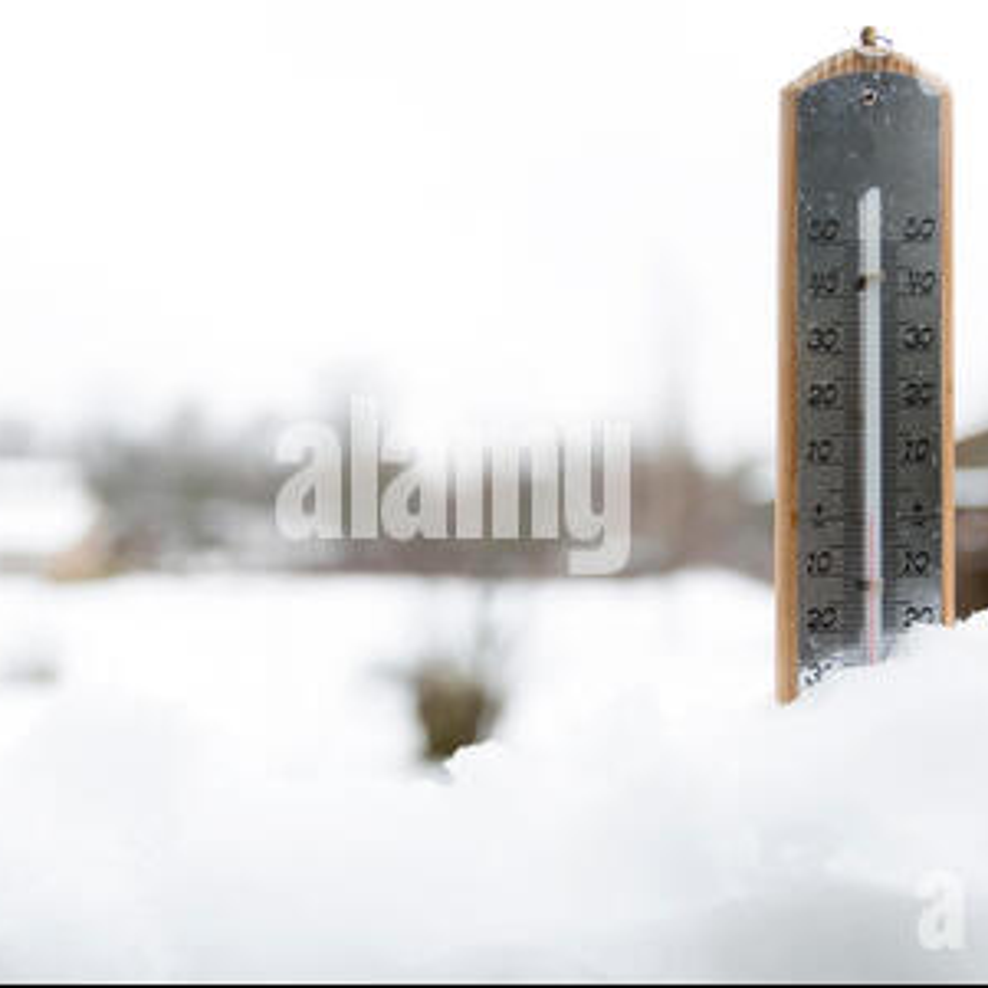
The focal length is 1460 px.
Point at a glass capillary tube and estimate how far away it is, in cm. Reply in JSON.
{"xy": [871, 415], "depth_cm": 33.7}
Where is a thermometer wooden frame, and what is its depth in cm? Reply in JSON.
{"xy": [795, 349], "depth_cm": 34.2}
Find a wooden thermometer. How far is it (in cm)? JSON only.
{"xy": [861, 365], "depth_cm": 33.9}
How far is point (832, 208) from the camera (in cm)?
34.1
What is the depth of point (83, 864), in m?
0.287
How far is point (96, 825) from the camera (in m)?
0.298
